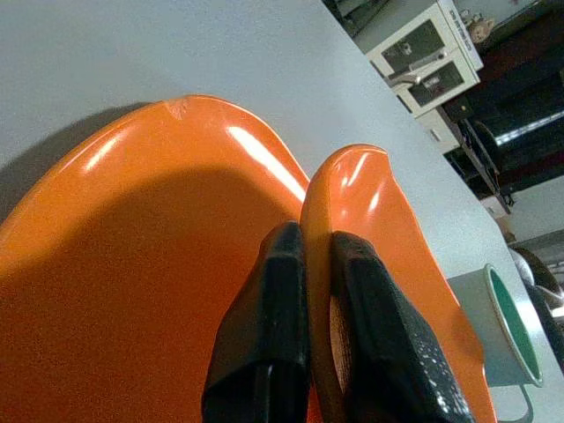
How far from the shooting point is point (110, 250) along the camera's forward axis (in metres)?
0.11

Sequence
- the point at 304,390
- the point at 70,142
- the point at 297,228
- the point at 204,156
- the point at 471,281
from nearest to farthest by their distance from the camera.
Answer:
1. the point at 304,390
2. the point at 297,228
3. the point at 70,142
4. the point at 204,156
5. the point at 471,281

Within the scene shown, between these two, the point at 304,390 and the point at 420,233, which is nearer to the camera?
the point at 304,390

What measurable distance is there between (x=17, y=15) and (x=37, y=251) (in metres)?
0.09

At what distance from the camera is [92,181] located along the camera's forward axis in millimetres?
116

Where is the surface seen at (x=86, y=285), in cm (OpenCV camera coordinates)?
(-5.7, 2.2, 10.3)

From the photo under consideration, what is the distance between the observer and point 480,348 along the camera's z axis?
8.00 inches

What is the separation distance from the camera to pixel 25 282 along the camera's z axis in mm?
90

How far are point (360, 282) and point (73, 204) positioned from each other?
89 millimetres

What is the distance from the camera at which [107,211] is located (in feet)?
0.38

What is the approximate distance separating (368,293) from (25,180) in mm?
100

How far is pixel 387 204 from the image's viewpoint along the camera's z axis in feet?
0.59

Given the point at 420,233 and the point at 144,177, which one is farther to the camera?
the point at 420,233

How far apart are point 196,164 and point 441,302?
153mm

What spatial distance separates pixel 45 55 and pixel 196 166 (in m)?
0.07

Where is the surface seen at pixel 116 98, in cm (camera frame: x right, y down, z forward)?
(-6.8, -4.5, 14.3)

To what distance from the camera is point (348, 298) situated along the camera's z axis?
6.8 centimetres

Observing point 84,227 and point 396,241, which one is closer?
point 84,227

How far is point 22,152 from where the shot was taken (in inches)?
4.17

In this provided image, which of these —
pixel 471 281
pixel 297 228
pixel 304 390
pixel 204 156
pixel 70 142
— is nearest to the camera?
pixel 304 390

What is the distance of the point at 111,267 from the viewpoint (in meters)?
0.11

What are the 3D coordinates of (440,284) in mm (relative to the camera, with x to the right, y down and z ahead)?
(88, 42, 200)

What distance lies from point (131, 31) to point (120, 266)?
4.71 inches
